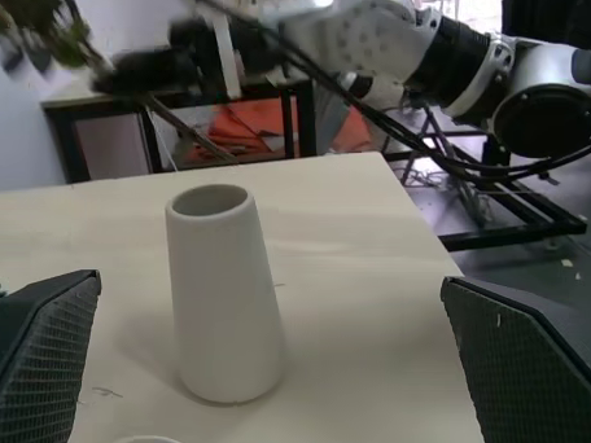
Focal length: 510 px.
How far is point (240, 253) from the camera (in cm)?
32.1
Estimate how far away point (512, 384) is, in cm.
7.8
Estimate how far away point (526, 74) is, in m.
0.35
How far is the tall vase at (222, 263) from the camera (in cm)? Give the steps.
True size ~ 15.0 cm
Opposite edges: (216, 186), (235, 401)
Size in pixels = sqrt((235 - 216)**2 + (401 - 186)**2) = 216 px
Depth = focal length * true size / size in pixels = 510 * 15.0 / 216 = 35.4 cm
